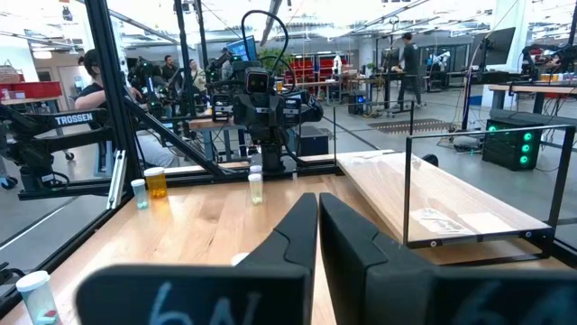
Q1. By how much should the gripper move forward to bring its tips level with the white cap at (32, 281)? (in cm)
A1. 15.5 cm

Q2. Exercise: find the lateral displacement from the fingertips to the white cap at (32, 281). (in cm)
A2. 29.5 cm to the left

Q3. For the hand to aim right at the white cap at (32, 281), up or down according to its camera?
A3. down

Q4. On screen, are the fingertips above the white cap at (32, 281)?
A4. yes

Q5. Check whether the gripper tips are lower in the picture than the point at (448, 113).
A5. yes

